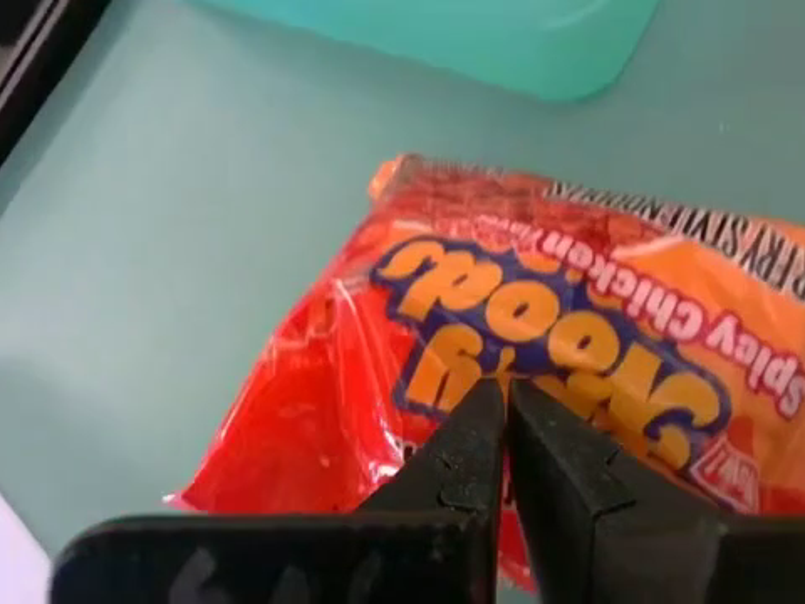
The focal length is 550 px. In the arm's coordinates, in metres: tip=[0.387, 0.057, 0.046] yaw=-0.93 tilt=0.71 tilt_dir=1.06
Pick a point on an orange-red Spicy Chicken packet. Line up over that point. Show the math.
Orange-red Spicy Chicken packet: pixel (618, 359)
Going straight down, the gripper lands at: (553, 423)
Gap right in the image ≈ 0.023 m
Gap up in the image ≈ 0.007 m
Image right, in the arm's axes = (cos(yaw), sin(yaw)) = (cos(-0.93), sin(-0.93)) = (0.598, -0.802)
Image up, in the arm's axes = (-sin(yaw), cos(yaw)) = (0.802, 0.598)
Move = gap right × image right + gap up × image up = 0.023 × (0.598, -0.802) + 0.007 × (0.802, 0.598) = (0.019, -0.014) m
New position = tip + move = (0.387, 0.057) + (0.019, -0.014) = (0.406, 0.043) m
Length of the move = √(0.019² + (-0.014)²) = 0.024 m
Already lined up (within 0.02 m)? 0.024 ≥ 0.02, so no
